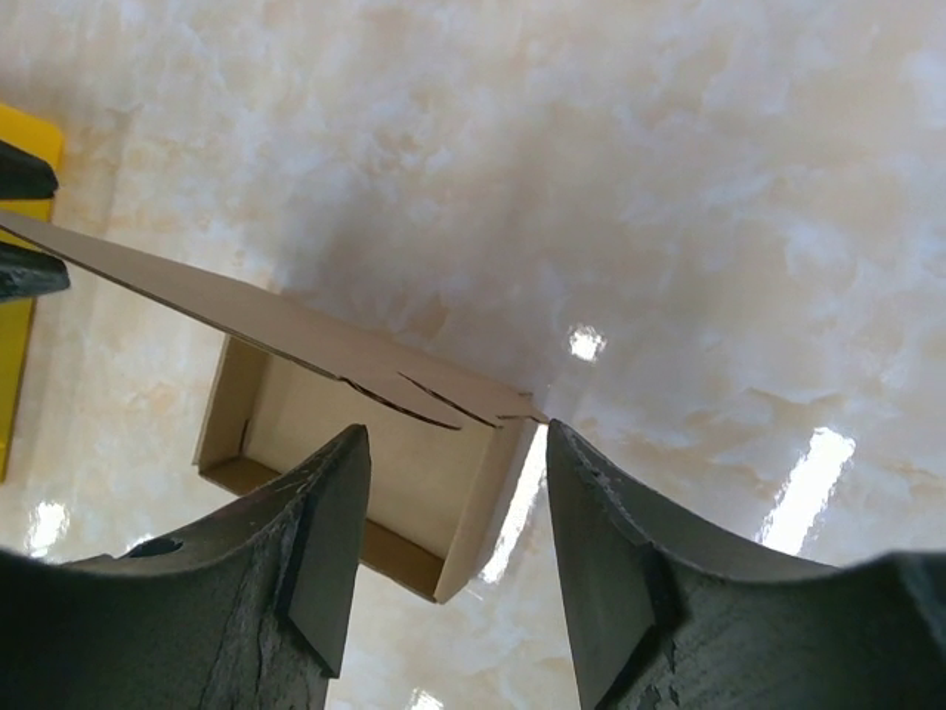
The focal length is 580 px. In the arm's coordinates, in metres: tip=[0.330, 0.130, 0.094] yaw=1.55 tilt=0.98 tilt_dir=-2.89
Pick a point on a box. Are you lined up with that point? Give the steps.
Box: pixel (297, 388)
Spot straight below the gripper: (535, 423)
Error right in the image ≈ -0.114 m
Error up in the image ≈ 0.013 m
Image right, in the arm's axes = (cos(yaw), sin(yaw)) = (cos(1.55), sin(1.55)) = (0.021, 1.000)
Image up, in the arm's axes = (-sin(yaw), cos(yaw)) = (-1.000, 0.021)
Move = error right × image right + error up × image up = -0.114 × (0.021, 1.000) + 0.013 × (-1.000, 0.021) = (-0.015, -0.114) m
New position = tip + move = (0.330, 0.130) + (-0.015, -0.114) = (0.315, 0.016) m
Length of the move = √((-0.015)² + (-0.114)²) = 0.115 m
Lined up (within 0.02 m)? 0.115 ≥ 0.02, so no
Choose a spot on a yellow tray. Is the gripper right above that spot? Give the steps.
Yellow tray: pixel (24, 132)
Spot straight below the gripper: (535, 423)
Error right in the image ≈ -0.273 m
Error up in the image ≈ 0.147 m
Image right, in the arm's axes = (cos(yaw), sin(yaw)) = (cos(1.55), sin(1.55)) = (0.021, 1.000)
Image up, in the arm's axes = (-sin(yaw), cos(yaw)) = (-1.000, 0.021)
Move = error right × image right + error up × image up = -0.273 × (0.021, 1.000) + 0.147 × (-1.000, 0.021) = (-0.153, -0.270) m
New position = tip + move = (0.330, 0.130) + (-0.153, -0.270) = (0.177, -0.140) m
Length of the move = √((-0.153)² + (-0.270)²) = 0.310 m
Lined up (within 0.02 m)? 0.310 ≥ 0.02, so no
